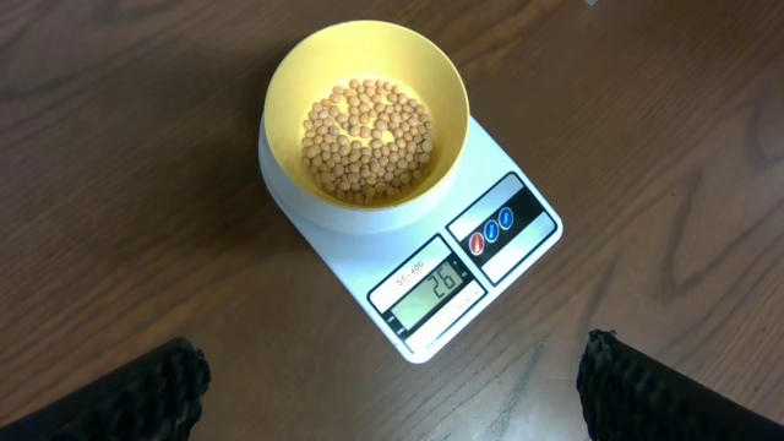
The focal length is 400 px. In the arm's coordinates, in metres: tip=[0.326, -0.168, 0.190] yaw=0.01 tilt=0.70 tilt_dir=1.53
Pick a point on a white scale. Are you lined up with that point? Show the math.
White scale: pixel (425, 257)
Spot straight below the gripper: (381, 334)
Error right in the picture ≈ 0.030 m
Error up in the picture ≈ 0.052 m
Picture right, in the arm's axes = (cos(yaw), sin(yaw)) = (cos(0.01), sin(0.01)) = (1.000, 0.010)
Picture up, in the arm's axes = (-sin(yaw), cos(yaw)) = (-0.010, 1.000)
Move = error right · picture right + error up · picture up = 0.030 · (1.000, 0.010) + 0.052 · (-0.010, 1.000) = (0.029, 0.052) m
Goal = tip + move = (0.326, -0.168) + (0.029, 0.052) = (0.355, -0.116) m
Distance to move = √(0.029² + 0.052²) = 0.060 m
Lined up (within 0.02 m)? 0.060 ≥ 0.02, so no
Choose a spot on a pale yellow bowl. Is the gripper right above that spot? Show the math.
Pale yellow bowl: pixel (358, 49)
Spot straight below the gripper: (381, 334)
Error right in the picture ≈ -0.019 m
Error up in the picture ≈ 0.178 m
Picture right, in the arm's axes = (cos(yaw), sin(yaw)) = (cos(0.01), sin(0.01)) = (1.000, 0.010)
Picture up, in the arm's axes = (-sin(yaw), cos(yaw)) = (-0.010, 1.000)
Move = error right · picture right + error up · picture up = -0.019 · (1.000, 0.010) + 0.178 · (-0.010, 1.000) = (-0.021, 0.178) m
Goal = tip + move = (0.326, -0.168) + (-0.021, 0.178) = (0.305, 0.010) m
Distance to move = √((-0.021)² + 0.178²) = 0.179 m
Lined up (within 0.02 m)? 0.179 ≥ 0.02, so no
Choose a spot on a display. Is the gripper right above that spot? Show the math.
Display: pixel (442, 281)
Spot straight below the gripper: (381, 334)
Error right in the picture ≈ 0.042 m
Error up in the picture ≈ 0.036 m
Picture right, in the arm's axes = (cos(yaw), sin(yaw)) = (cos(0.01), sin(0.01)) = (1.000, 0.010)
Picture up, in the arm's axes = (-sin(yaw), cos(yaw)) = (-0.010, 1.000)
Move = error right · picture right + error up · picture up = 0.042 · (1.000, 0.010) + 0.036 · (-0.010, 1.000) = (0.042, 0.036) m
Goal = tip + move = (0.326, -0.168) + (0.042, 0.036) = (0.368, -0.132) m
Distance to move = √(0.042² + 0.036²) = 0.055 m
Lined up (within 0.02 m)? 0.055 ≥ 0.02, so no
